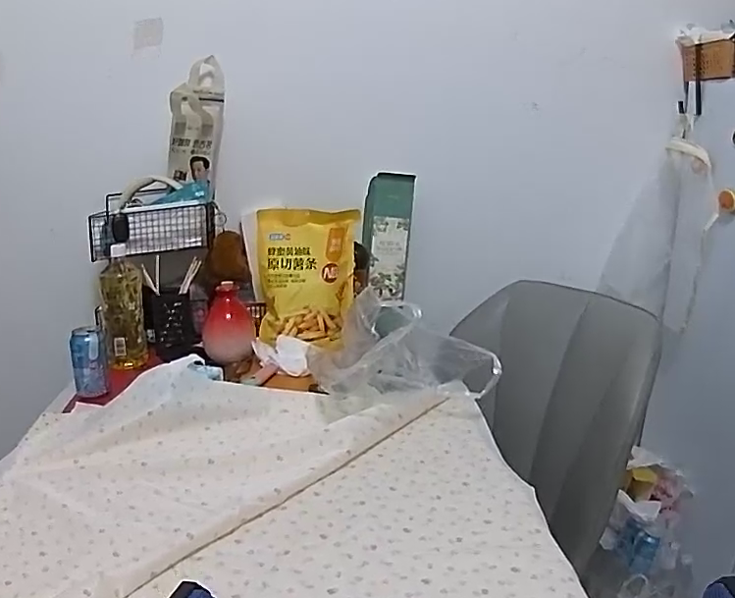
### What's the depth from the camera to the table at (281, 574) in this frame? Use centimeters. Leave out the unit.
52.5

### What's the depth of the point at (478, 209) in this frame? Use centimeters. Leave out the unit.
141.3

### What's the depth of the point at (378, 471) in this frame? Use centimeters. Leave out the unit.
72.8

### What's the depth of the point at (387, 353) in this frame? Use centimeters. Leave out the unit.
79.5

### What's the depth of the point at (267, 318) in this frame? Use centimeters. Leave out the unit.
118.5

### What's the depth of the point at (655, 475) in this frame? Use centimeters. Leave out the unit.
142.8

